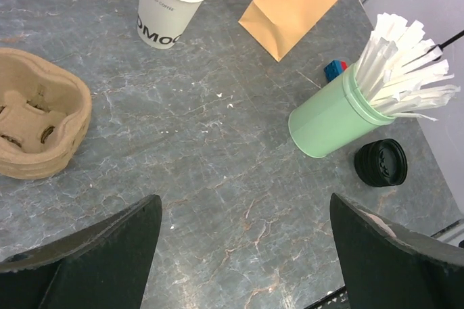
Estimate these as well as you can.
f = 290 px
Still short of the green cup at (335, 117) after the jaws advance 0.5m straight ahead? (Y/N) N.
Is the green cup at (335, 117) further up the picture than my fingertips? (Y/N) Y.
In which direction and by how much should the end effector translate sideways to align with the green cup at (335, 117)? Right: 13.8cm.
